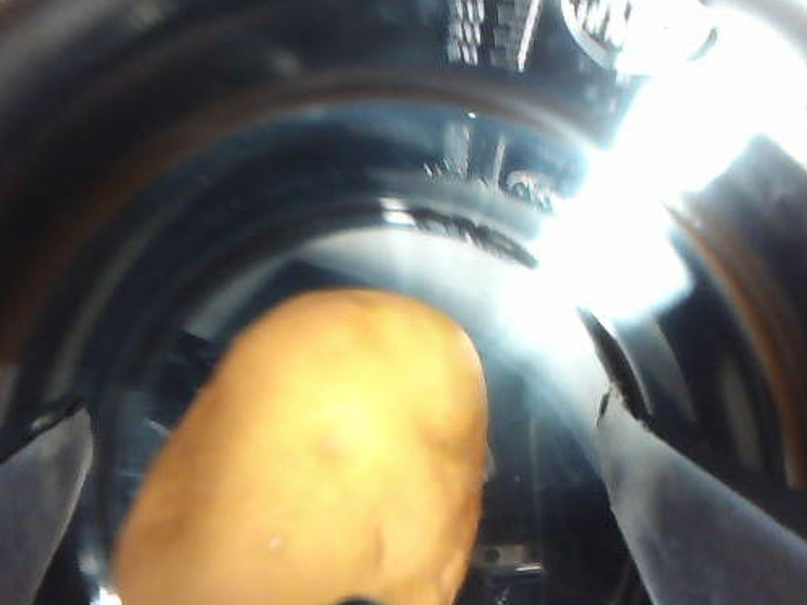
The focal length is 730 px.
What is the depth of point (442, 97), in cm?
16.8
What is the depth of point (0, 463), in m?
0.100
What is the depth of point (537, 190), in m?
0.185
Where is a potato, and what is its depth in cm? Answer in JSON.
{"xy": [312, 484], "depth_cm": 10.9}
